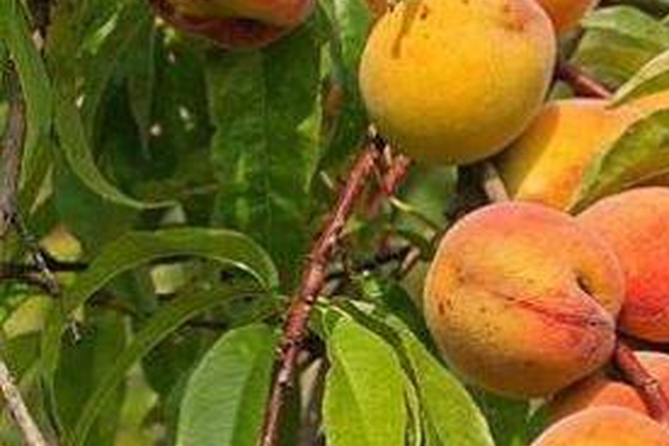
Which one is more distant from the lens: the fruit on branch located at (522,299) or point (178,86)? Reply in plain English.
Point (178,86) is the more distant one.

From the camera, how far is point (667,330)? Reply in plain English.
1.182 meters from the camera.

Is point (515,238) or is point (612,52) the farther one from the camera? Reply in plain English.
Point (612,52) sits farther back.

